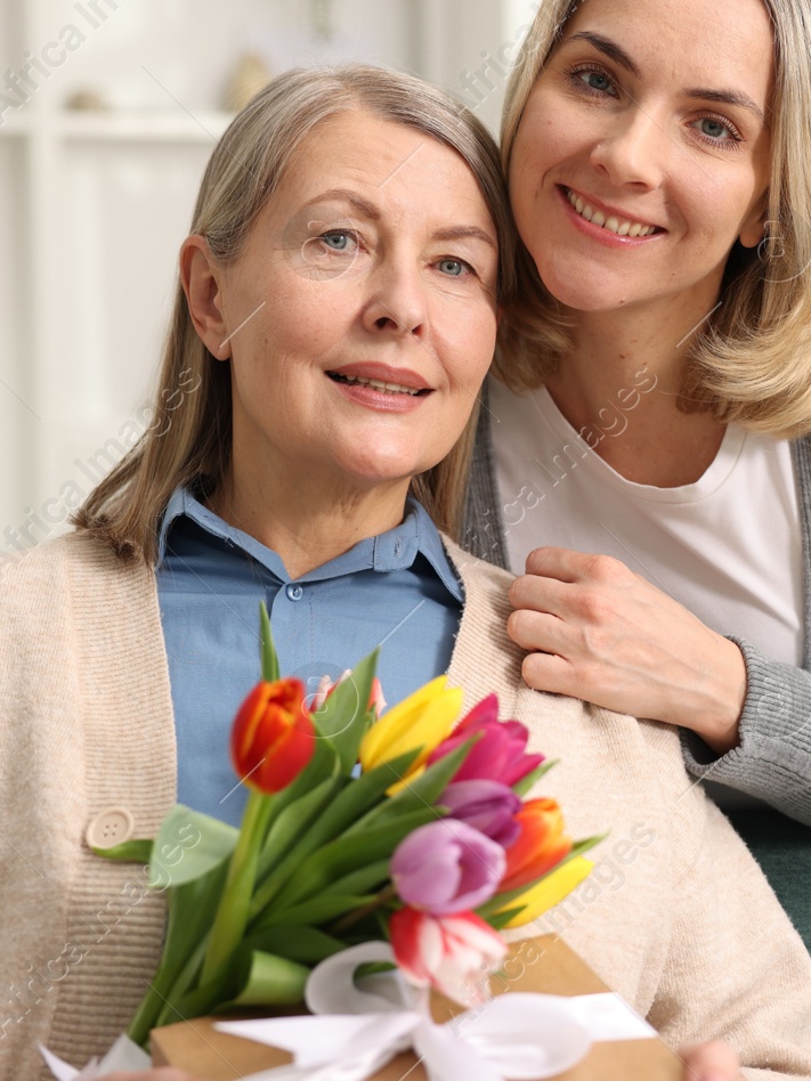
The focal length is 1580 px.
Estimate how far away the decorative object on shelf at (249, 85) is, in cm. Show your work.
Edge pixels: (222, 106), (267, 62)
True size ≈ 17.8 cm
Apparent size = sqrt((267 - 222)^2 + (106 - 62)^2) = 63 px
Distance = focal length * true size / apparent size = 1580 * 17.8 / 63 = 446.4 cm
